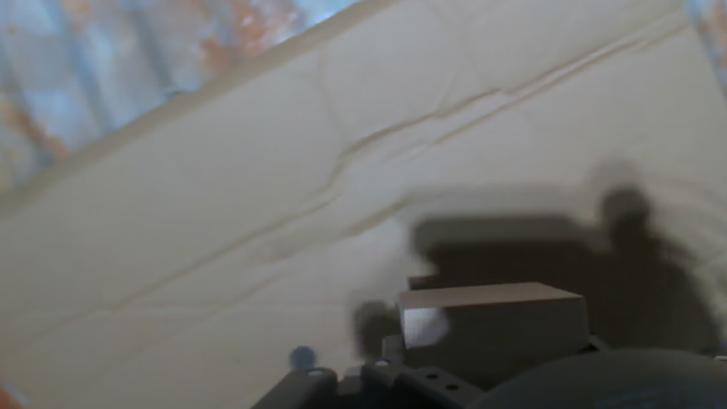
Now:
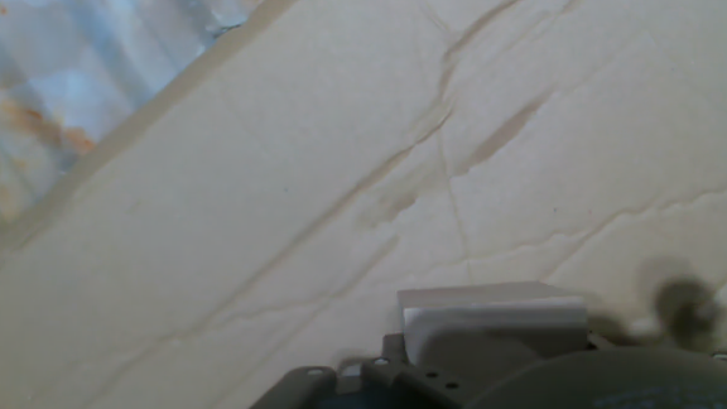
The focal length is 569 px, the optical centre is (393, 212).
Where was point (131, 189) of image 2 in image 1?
[87, 196]
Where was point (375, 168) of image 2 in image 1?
[269, 224]
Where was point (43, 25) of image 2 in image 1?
[41, 50]
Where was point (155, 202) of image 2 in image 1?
[103, 209]
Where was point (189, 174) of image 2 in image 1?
[132, 195]
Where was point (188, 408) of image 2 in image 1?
[102, 356]
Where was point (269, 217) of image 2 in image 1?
[184, 240]
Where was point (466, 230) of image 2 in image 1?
[324, 283]
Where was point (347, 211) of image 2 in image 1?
[242, 250]
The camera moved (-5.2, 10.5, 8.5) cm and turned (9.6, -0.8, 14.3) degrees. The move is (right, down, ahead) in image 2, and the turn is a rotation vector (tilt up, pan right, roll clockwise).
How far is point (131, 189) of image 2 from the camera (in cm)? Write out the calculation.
Same point in image 1: (87, 196)
Lens distortion: small
Corrected for the turn = (87, 196) rotated by (-9.6, 0.8, -14.3) degrees = (108, 367)
Shift in y = 367 - 189 = 178 px
Pixels from centre = 367 - 212 = 155 px
Depth = (focal length * move down - pixels from centre * move ahead) / shift = (569 * 10.5 - 155 * 8.5) / 178 = (5974.5 - 1317.5) / 178 = 4657 / 178 = 26.2 cm
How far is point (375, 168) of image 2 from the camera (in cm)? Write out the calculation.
Same point in image 1: (269, 224)
Lens distortion: small
Corrected for the turn = (269, 224) rotated by (-9.6, 0.8, -14.3) degrees = (294, 350)
Shift in y = 350 - 168 = 182 px
Pixels from centre = 350 - 212 = 138 px
Depth = (focal length * move down - pixels from centre * move ahead) / shift = (569 * 10.5 - 138 * 8.5) / 182 = (5974.5 - 1173) / 182 = 4801.5 / 182 = 26.4 cm
